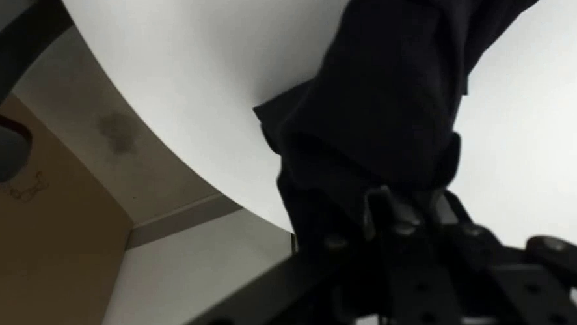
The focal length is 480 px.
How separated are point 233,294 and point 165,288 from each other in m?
1.257

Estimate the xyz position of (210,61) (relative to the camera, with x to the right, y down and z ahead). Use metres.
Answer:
(-0.070, -0.091, 0.437)

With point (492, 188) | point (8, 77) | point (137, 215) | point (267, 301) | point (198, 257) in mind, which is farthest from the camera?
point (137, 215)

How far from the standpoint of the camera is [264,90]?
454 millimetres

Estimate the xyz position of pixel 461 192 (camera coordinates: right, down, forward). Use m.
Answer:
(0.201, 0.035, 0.542)

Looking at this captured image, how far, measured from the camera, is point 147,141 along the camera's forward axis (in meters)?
1.326

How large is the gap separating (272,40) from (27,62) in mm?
205

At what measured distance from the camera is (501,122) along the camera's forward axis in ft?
1.580

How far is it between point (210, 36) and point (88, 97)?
2.995 feet

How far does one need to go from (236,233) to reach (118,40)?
0.956 metres

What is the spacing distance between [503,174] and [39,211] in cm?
103.4

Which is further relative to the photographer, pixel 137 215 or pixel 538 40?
pixel 137 215

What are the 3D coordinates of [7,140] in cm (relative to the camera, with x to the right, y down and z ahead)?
(-33.9, -2.7, 60.2)

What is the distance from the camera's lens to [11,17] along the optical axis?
422 millimetres

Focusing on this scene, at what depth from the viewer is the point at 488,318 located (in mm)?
98

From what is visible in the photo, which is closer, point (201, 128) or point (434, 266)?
point (434, 266)

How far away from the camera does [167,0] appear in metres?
0.404

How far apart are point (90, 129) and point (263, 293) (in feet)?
4.250

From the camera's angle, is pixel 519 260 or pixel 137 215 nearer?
pixel 519 260

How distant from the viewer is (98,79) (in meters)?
1.197

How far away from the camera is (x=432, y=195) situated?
5.85 inches

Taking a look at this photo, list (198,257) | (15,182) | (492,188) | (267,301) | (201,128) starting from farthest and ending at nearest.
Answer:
(198,257) > (15,182) > (492,188) > (201,128) > (267,301)

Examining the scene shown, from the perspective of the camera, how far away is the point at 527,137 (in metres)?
0.494
